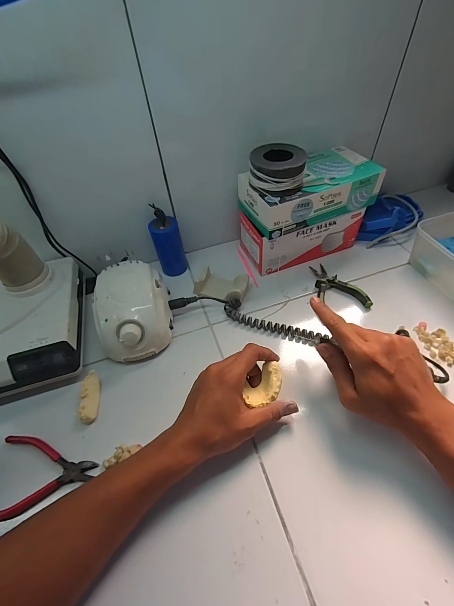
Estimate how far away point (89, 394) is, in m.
0.37
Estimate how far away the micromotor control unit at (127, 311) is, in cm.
43.8
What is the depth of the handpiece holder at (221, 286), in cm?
48.9
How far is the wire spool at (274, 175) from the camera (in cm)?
42.6
